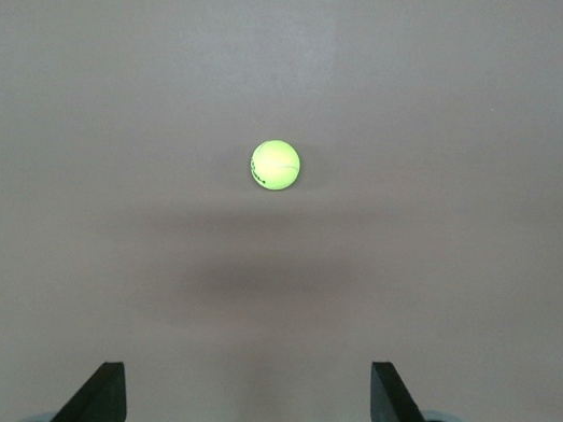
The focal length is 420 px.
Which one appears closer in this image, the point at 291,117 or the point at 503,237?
the point at 291,117

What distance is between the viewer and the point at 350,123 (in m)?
0.576

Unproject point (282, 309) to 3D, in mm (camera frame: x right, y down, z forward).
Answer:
(1, 151, 638)

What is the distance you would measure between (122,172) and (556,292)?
671 millimetres

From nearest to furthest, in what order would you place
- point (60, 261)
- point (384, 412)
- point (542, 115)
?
point (384, 412)
point (542, 115)
point (60, 261)

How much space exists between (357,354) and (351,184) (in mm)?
272

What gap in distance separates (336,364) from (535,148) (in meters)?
0.434

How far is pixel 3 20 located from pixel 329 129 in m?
0.455

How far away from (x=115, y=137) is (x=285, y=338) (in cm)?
39.0

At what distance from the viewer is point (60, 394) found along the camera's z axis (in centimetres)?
66.7

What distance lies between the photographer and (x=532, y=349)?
65.8 centimetres

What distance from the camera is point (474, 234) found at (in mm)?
614

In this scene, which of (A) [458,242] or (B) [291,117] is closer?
(B) [291,117]

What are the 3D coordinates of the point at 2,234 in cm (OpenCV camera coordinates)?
(-41.2, 3.4, 60.5)

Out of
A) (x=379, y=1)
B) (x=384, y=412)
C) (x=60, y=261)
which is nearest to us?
(x=384, y=412)

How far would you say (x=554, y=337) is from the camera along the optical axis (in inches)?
25.75

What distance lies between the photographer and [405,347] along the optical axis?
25.77 inches

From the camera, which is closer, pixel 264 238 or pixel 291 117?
pixel 291 117

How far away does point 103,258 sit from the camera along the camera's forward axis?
616 mm

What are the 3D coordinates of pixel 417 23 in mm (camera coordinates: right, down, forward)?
(178, -247, 547)

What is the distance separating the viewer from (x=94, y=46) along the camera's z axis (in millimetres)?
548

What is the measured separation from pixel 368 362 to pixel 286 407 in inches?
6.05

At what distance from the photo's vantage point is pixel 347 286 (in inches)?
24.84
